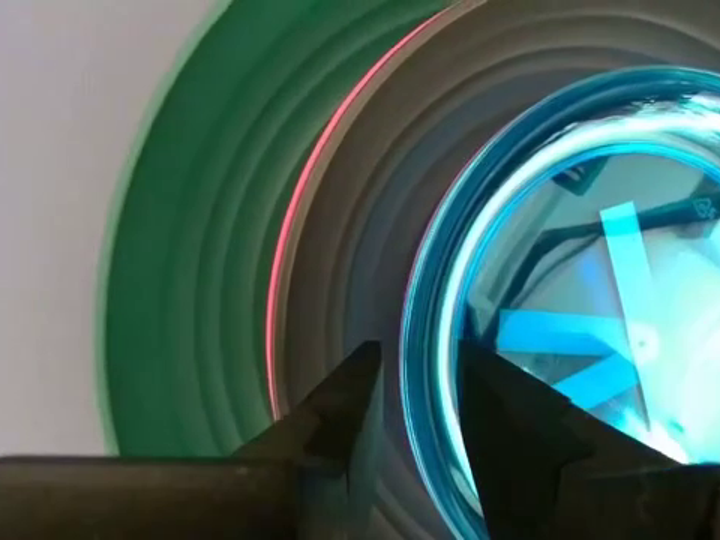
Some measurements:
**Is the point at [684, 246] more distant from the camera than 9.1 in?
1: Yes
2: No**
2

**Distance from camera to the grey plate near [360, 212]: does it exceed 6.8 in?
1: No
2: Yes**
1

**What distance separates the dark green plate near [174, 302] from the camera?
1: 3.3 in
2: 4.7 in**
2

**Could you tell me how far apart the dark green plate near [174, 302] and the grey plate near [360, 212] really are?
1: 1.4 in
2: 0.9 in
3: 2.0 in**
3

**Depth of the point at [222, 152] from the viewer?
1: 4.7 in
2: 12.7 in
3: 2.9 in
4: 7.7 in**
1

